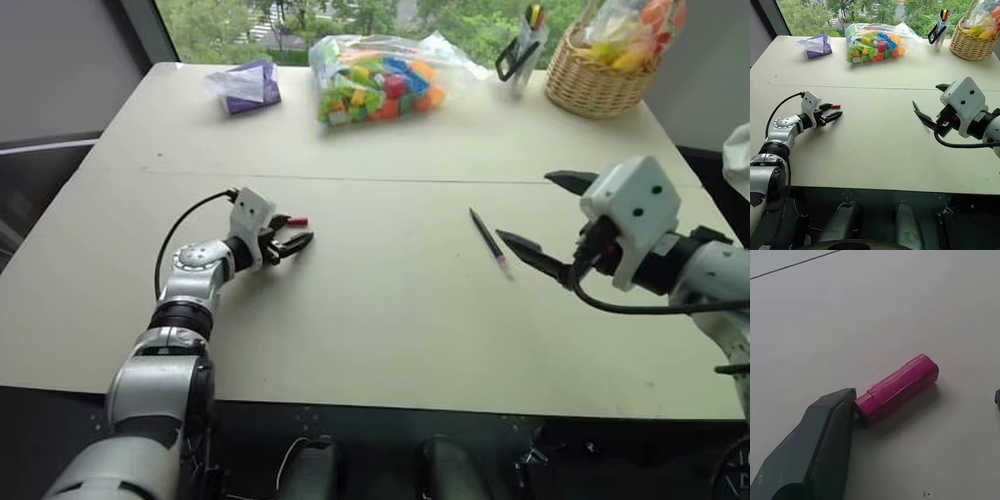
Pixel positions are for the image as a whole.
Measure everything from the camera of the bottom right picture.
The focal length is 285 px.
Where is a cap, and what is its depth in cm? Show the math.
Position in the image: (899, 389)
Edge pixels: (859, 415), (934, 362)
Span in the image = √((934 − 859)² + (415 − 362)²) = 92 px
True span ≈ 3.2 cm
Distance from the camera = focal length × true span / span in the image = 285 × 3.2 / 92 = 9.9 cm
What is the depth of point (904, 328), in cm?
12.5
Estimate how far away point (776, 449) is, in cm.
6.5
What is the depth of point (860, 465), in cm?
9.3
